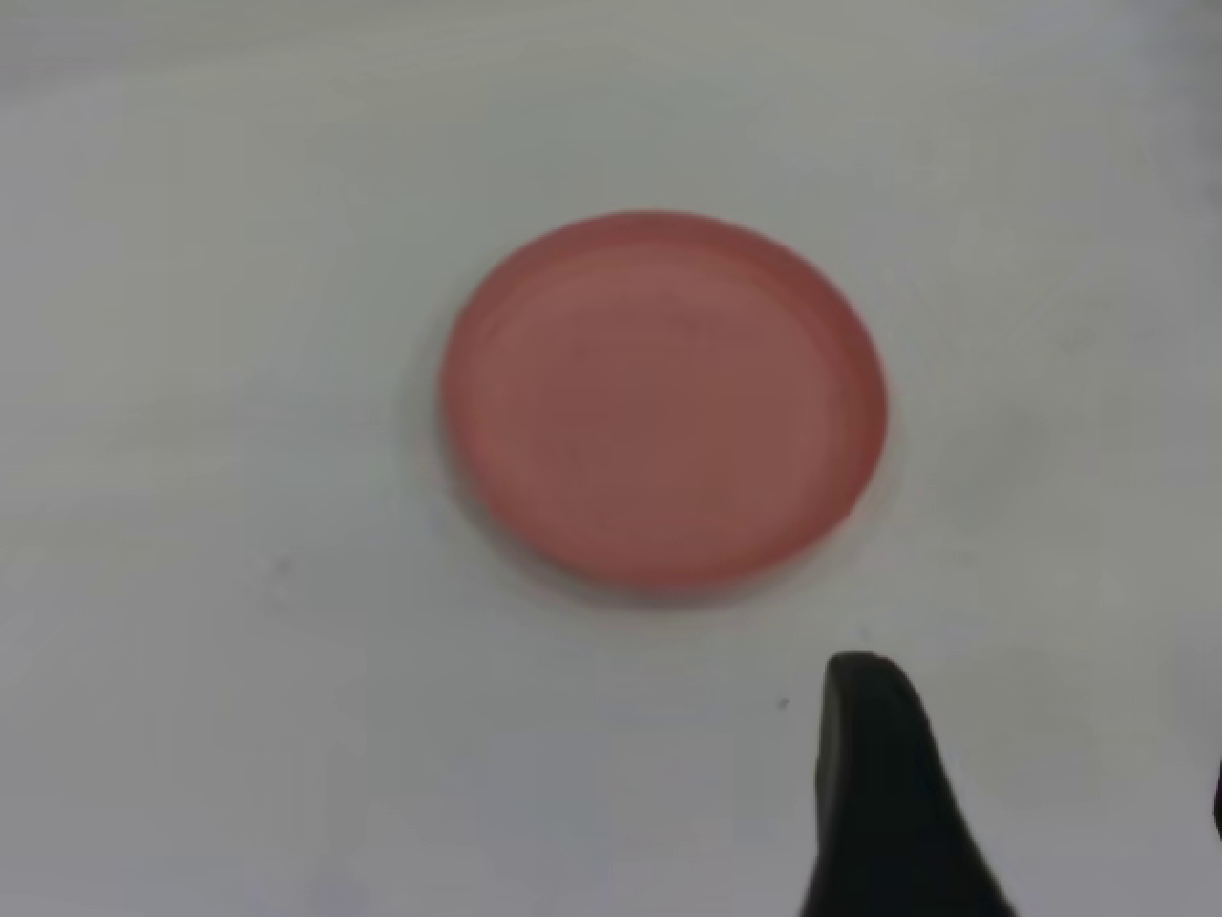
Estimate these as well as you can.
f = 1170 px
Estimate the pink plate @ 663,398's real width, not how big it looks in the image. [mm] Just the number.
199
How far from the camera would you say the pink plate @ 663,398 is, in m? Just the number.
0.537
